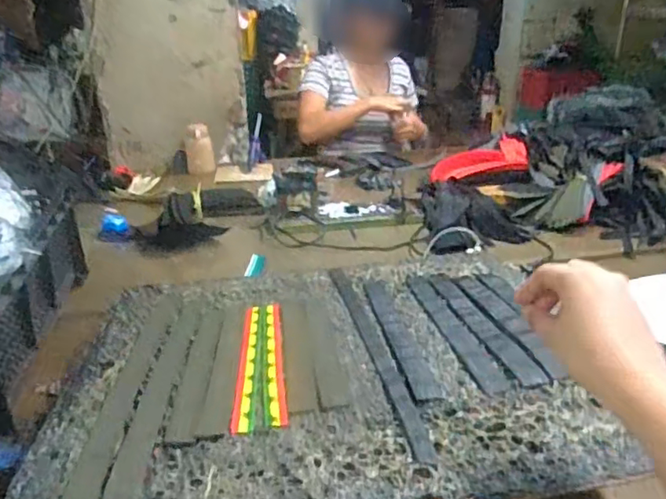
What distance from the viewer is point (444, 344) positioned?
2.079ft

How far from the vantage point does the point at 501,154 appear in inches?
65.09

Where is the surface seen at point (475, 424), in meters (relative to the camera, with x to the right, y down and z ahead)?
(0.120, 0.148, 0.490)

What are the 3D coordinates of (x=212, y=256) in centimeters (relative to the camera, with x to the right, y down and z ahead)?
(-26.5, 1.5, 128.2)

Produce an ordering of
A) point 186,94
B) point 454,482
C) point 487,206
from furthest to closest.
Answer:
point 186,94
point 487,206
point 454,482

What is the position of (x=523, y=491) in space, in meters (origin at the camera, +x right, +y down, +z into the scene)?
(0.138, 0.176, 0.423)

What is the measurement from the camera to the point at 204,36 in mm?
1748

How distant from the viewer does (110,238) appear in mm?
1345

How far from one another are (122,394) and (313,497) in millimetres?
255

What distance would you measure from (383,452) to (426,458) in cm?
3.5

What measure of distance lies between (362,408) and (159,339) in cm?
30.1

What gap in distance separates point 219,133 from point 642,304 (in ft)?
4.59

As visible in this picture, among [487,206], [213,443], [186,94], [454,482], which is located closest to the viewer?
[454,482]

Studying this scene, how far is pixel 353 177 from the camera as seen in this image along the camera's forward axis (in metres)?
1.68

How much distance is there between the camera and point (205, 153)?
1.80m

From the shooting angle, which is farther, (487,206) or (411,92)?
(411,92)

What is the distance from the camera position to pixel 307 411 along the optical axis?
0.53 m

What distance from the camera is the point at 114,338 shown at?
2.386 feet

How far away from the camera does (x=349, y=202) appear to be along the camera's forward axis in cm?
139.4

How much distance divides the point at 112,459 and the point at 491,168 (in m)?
1.36

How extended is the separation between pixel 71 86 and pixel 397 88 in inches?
50.21

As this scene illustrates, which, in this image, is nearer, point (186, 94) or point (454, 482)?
point (454, 482)

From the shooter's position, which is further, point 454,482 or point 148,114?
point 148,114
